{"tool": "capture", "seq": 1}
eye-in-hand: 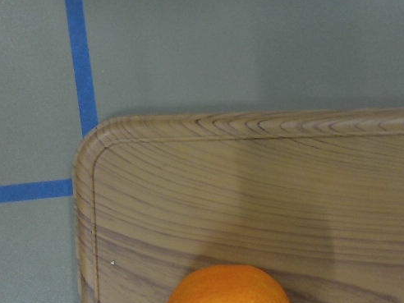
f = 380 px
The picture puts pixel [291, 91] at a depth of 22 cm.
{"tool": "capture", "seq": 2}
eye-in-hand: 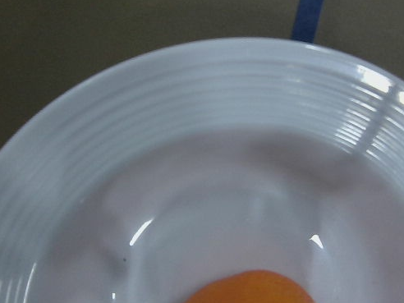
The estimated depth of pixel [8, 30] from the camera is 15 cm.
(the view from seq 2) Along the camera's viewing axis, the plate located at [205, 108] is 13 cm out.
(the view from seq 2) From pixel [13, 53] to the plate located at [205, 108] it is 8 cm.
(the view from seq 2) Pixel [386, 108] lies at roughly 13 cm from the camera.
